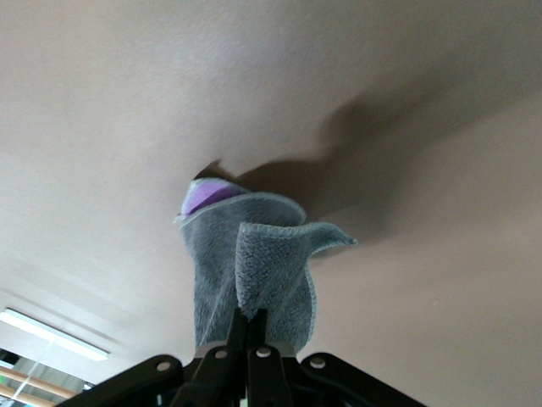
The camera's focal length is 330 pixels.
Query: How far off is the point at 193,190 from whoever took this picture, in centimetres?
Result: 23.4 centimetres
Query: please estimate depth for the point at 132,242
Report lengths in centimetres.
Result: 33.5 centimetres
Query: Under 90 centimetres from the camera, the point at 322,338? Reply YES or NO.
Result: YES
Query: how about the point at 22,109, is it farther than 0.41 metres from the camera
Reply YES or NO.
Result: NO
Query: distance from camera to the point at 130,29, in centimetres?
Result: 16.3 centimetres
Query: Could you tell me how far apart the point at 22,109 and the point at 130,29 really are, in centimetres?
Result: 12.4 centimetres
